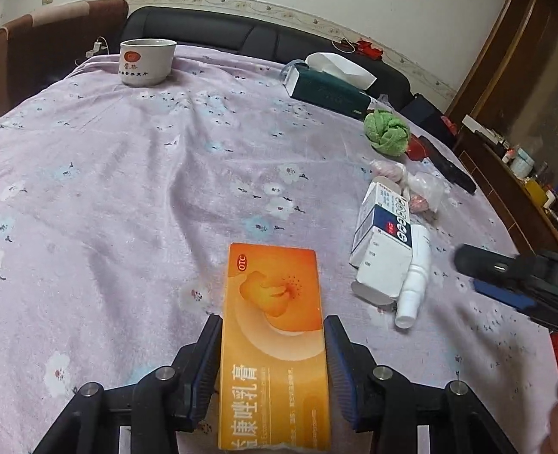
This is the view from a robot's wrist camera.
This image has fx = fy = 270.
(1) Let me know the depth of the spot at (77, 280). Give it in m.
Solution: 0.110 meters.
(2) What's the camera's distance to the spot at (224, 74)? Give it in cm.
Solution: Looks like 38.6 centimeters.
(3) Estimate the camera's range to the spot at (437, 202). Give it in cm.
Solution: It's 26.7 centimeters away.
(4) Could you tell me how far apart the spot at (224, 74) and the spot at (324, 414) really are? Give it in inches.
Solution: Roughly 18.2 inches.
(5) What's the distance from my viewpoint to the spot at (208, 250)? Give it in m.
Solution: 0.153 meters.
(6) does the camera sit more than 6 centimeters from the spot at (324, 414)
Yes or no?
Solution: yes
